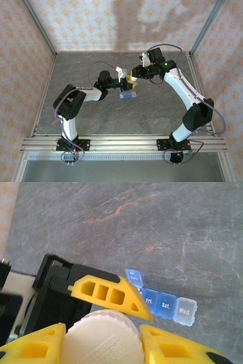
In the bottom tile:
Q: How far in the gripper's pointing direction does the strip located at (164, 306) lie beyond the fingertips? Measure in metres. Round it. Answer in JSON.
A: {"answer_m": 0.15}
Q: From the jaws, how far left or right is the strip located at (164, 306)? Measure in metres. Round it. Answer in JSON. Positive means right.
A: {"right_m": 0.10}
